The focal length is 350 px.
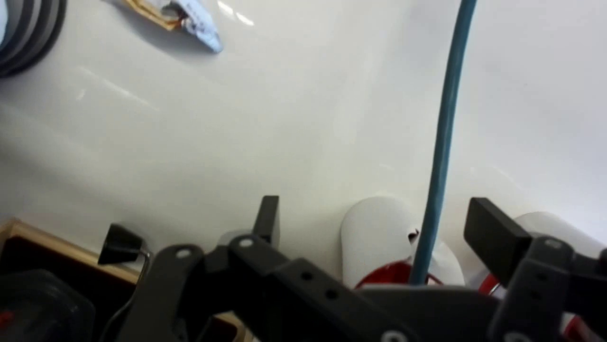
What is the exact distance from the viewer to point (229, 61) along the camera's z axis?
0.283 metres

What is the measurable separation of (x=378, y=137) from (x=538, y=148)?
14.1cm

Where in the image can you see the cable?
(443,142)

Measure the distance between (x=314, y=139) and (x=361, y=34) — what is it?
0.303ft

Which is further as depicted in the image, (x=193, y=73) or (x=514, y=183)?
(x=514, y=183)

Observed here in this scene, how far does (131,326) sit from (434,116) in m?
0.276

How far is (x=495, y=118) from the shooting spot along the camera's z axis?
0.974ft

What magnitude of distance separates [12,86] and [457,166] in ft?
1.275

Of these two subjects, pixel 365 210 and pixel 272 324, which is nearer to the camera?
pixel 272 324

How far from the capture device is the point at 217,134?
0.304 meters

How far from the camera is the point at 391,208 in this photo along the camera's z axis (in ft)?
1.002

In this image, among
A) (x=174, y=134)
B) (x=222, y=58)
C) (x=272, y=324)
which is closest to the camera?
(x=272, y=324)

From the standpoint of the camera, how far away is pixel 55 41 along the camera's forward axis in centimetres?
27.9

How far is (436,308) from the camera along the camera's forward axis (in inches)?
3.47

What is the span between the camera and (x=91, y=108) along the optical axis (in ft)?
0.975

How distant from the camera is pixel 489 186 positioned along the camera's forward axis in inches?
12.59

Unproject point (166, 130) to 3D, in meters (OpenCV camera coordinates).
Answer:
(-0.121, -0.036, 0.303)

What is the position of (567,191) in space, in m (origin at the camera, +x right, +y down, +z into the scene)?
(0.241, 0.018, 0.320)
